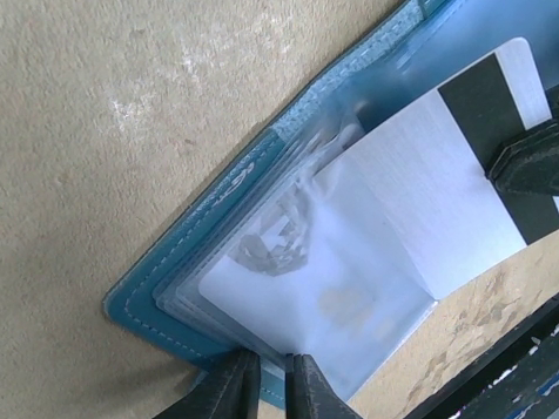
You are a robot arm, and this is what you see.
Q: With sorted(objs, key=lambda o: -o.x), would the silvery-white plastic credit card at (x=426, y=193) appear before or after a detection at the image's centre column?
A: Before.
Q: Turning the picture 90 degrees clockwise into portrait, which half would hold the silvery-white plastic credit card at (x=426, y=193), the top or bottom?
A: Bottom.
